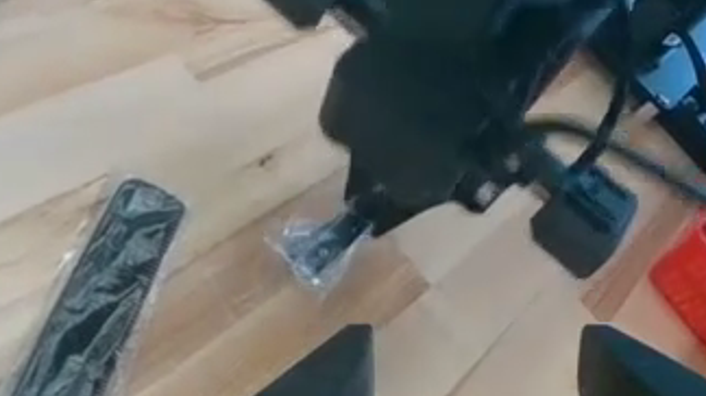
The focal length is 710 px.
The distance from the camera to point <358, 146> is 24 cm.
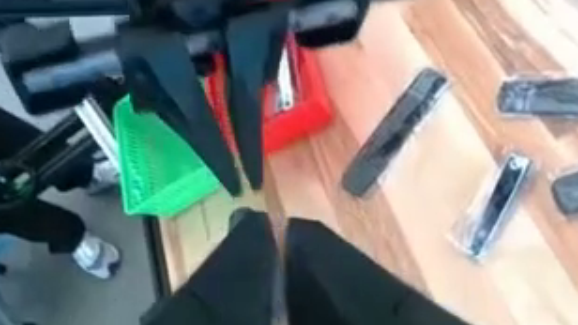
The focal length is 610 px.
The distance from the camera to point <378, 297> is 7 cm.
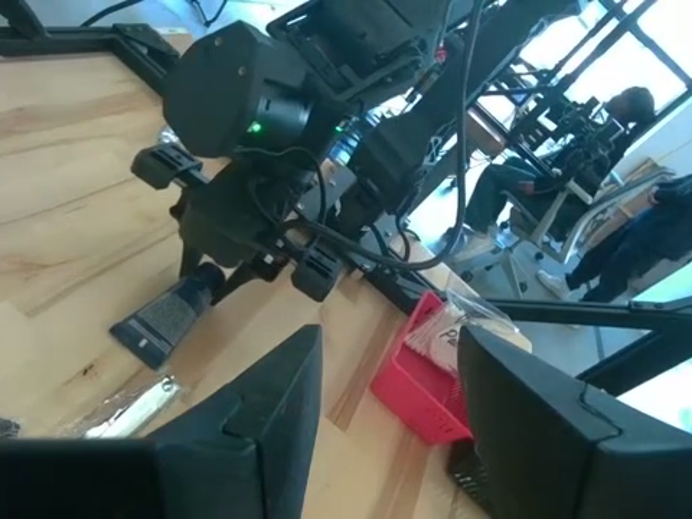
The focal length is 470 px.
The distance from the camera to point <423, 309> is 54 cm.
